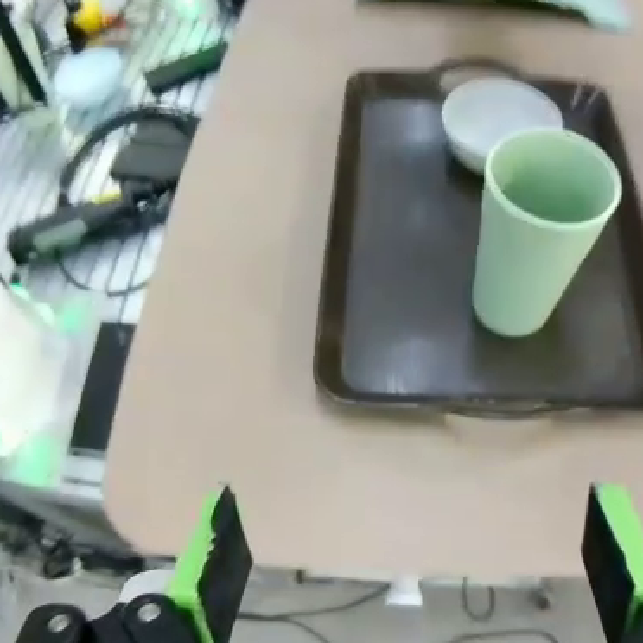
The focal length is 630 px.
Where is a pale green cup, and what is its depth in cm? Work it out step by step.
Pixel: (552, 180)
Edges: (482, 200), (581, 260)
Apparent span = √((581 - 482)² + (260 - 200)²) = 116 px
Physical span ≈ 7.7 cm
Distance from the camera = focal length × physical span / apparent span = 630 × 7.7 / 116 = 41.8 cm
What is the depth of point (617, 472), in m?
0.46
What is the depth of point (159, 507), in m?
0.43
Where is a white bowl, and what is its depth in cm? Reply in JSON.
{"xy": [486, 109], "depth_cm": 60.2}
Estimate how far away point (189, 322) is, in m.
0.51
